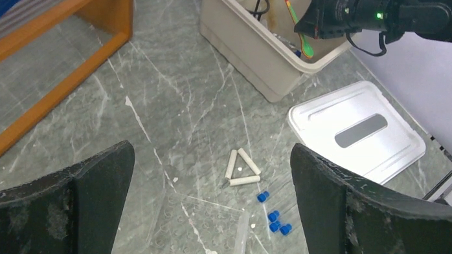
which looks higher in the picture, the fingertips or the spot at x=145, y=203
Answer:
the fingertips
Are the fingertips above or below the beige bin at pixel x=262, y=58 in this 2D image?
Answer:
below
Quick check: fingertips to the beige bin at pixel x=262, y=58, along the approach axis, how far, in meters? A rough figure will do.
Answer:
about 0.32 m
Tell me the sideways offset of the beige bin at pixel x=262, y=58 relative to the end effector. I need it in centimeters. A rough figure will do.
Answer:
right: 8 cm
